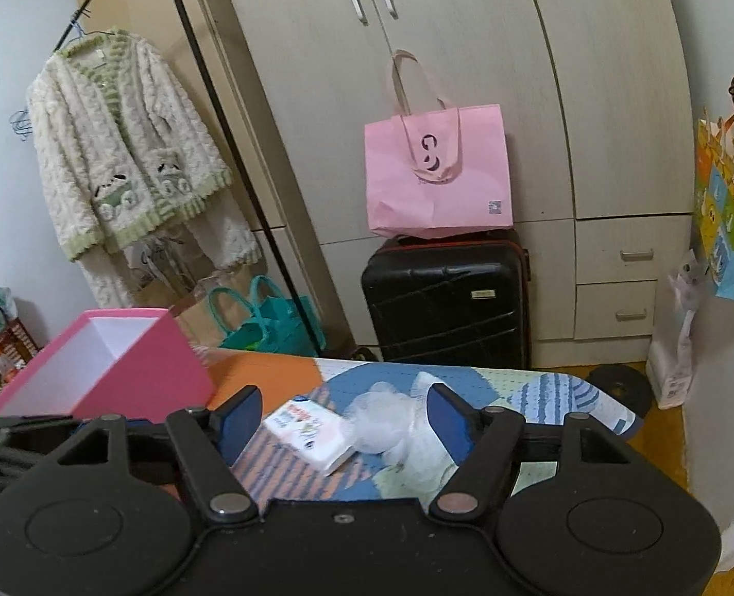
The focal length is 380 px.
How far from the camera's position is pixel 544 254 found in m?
0.89

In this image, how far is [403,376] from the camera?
0.34 meters

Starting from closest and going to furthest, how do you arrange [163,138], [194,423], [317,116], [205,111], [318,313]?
[194,423] → [317,116] → [163,138] → [205,111] → [318,313]

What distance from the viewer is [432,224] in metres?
0.78

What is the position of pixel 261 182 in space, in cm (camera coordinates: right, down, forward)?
(-33.2, -37.3, 116.1)

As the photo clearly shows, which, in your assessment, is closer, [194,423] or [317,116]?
[194,423]

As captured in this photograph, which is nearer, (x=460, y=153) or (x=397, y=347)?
(x=460, y=153)

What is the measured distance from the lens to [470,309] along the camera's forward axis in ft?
2.54

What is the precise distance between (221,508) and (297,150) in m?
1.00

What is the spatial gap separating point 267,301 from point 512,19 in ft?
3.48

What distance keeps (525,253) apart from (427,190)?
26.5 centimetres

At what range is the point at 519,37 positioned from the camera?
0.63 m

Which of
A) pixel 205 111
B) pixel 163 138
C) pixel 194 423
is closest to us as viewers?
pixel 194 423

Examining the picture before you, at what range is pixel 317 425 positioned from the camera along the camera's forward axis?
28.4cm

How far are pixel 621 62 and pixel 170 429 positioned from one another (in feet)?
3.10

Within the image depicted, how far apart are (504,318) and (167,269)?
1313 mm

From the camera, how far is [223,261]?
1243 millimetres

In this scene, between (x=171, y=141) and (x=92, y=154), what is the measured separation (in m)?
0.26

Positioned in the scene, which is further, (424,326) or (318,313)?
(318,313)

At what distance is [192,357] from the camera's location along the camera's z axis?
360 millimetres

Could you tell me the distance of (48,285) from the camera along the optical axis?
1.13m

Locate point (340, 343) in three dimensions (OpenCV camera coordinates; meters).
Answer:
(-0.088, 0.154, 1.289)

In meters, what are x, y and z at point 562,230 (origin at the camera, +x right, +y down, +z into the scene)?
(0.479, -0.165, 0.842)
